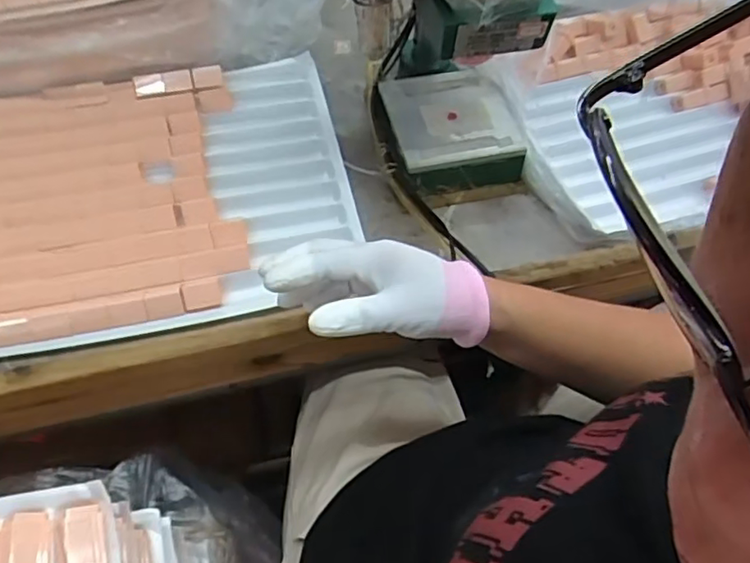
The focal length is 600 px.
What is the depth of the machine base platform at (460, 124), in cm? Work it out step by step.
Endpoints: (395, 149), (520, 128)
Real size ≈ 13.0 cm
Apparent size = √((520 − 395)² + (149 − 128)²) = 127 px
Distance = focal length × real size / apparent size = 600 × 13.0 / 127 = 61.4 cm
